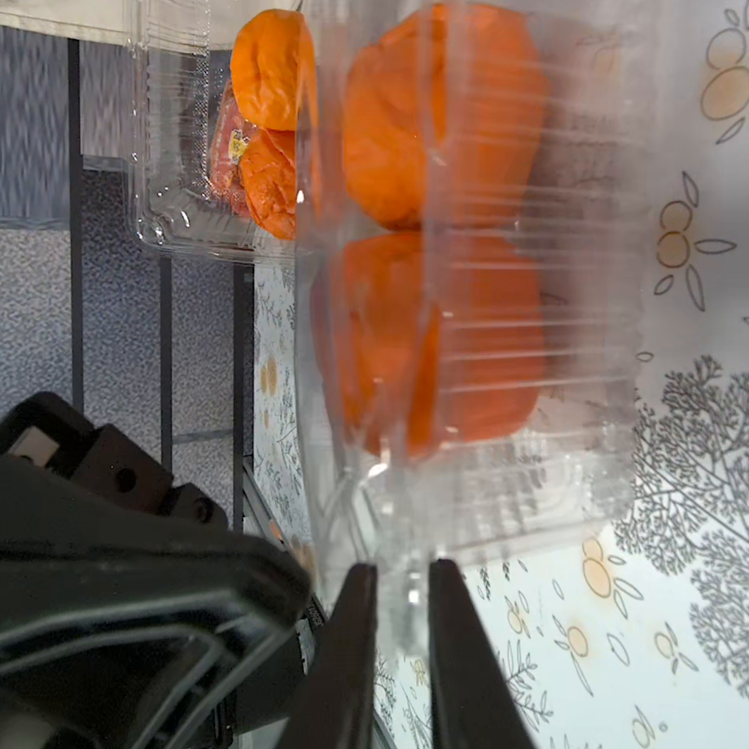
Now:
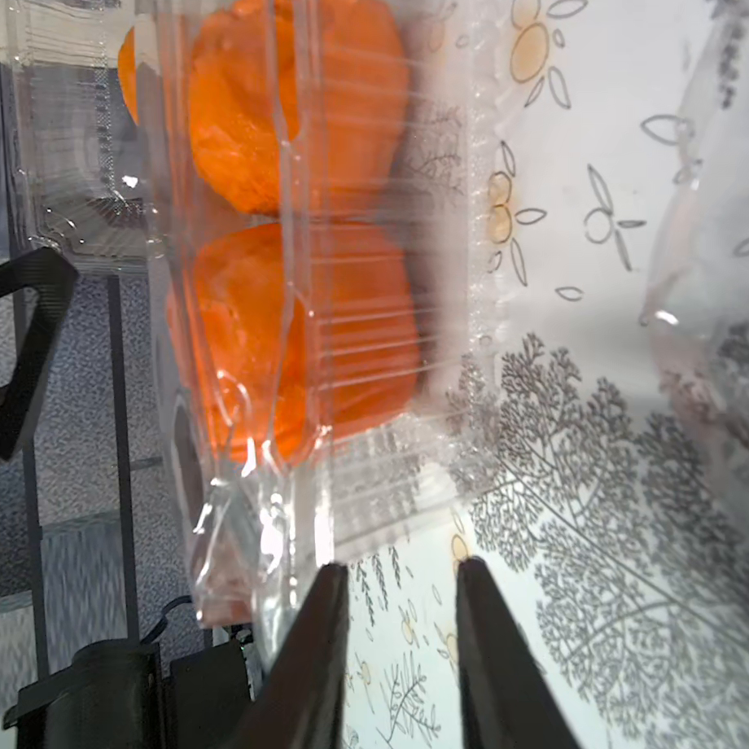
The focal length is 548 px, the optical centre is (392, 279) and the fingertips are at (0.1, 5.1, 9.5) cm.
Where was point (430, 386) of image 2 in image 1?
[565, 394]
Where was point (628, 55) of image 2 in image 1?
out of view
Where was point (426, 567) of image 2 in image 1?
[545, 563]
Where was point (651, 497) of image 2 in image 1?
out of view
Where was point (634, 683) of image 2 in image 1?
out of view
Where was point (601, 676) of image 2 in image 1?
out of view
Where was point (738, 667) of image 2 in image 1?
out of view
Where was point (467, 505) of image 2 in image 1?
[607, 509]
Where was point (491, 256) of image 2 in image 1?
[659, 279]
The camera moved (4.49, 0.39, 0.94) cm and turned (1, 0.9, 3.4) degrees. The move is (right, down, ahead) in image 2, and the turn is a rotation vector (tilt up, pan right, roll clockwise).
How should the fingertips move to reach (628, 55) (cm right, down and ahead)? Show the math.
Same point in image 1: out of view, so can't triangulate
Depth by eye ~ 10.1 cm
Right of the camera ~ 4.4 cm
Down from the camera ~ -3.9 cm
From the fingertips = (right, down, depth) - fingertips = (4.4, -3.9, 10.1) - (0.1, 5.1, 9.5) = (4.3, -9.0, 0.6) cm
Is that point where the fingertips would close? no
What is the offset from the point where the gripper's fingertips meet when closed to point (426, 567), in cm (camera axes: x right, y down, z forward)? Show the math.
Same point in image 1: (545, 563)
Lens distortion: small
Without the rotation = (545, 563) rotated by (-1, -0.9, -3.4) degrees = (554, 565)
Parallax in x = 554 - 426 = 128 px
Pixels from centre = 554 - 392 = 162 px
Depth = (focal length * move right - pixels from centre * move ahead) / parallax = (548 * 4.49 - 162 * 0.94) / 128 = (2460.52 - 152.28) / 128 = 2308.24 / 128 = 18.0 cm
Right of the camera ~ 1.1 cm
Down from the camera ~ 8.8 cm
From the fingertips = (right, down, depth) - fingertips = (1.1, 8.8, 18.0) - (0.1, 5.1, 9.5) = (1.0, 3.7, 8.5) cm
Is that point where the fingertips would close? no
